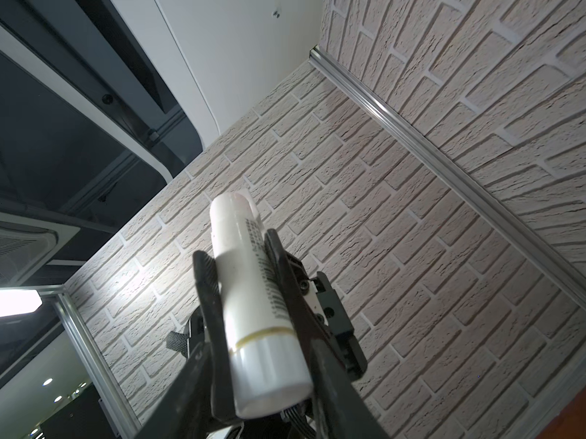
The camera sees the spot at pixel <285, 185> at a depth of 72.1 cm.
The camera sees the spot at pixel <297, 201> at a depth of 71.3 cm.
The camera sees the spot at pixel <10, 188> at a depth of 158.9 cm.
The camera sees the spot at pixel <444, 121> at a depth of 64.9 cm.
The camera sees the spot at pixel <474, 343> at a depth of 65.3 cm.
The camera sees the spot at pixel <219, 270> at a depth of 10.1 cm.
